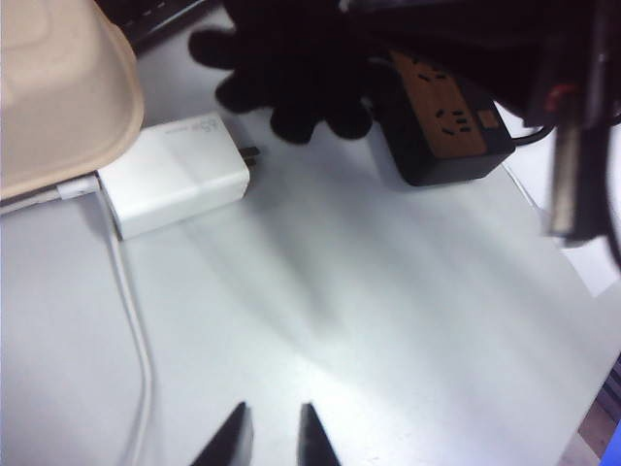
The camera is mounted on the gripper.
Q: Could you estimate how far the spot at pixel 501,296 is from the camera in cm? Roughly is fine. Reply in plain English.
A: The estimated depth of the spot at pixel 501,296 from the camera is 29 centimetres.
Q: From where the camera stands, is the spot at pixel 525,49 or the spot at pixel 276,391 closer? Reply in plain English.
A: Depth-wise, of the spot at pixel 525,49 and the spot at pixel 276,391, the nearer is the spot at pixel 525,49.
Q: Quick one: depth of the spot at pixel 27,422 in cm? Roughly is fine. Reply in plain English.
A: The range from the camera to the spot at pixel 27,422 is 18 centimetres.
